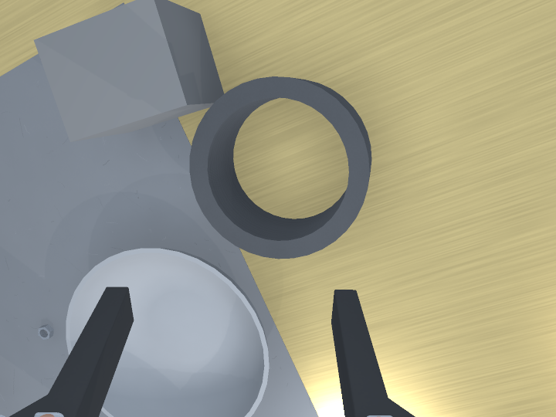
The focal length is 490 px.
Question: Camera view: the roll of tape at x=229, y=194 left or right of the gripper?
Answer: Left

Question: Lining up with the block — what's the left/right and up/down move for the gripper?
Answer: Left by 0.057 meters; up by 0.054 meters

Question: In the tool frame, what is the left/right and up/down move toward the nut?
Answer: Left by 0.160 meters; down by 0.151 meters

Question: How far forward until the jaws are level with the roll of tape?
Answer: 0.126 meters

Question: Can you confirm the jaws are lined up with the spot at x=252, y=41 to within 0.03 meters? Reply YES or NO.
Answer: NO

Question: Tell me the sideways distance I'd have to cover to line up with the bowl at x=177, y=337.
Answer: Left by 0.054 meters

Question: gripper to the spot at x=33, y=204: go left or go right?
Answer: Left

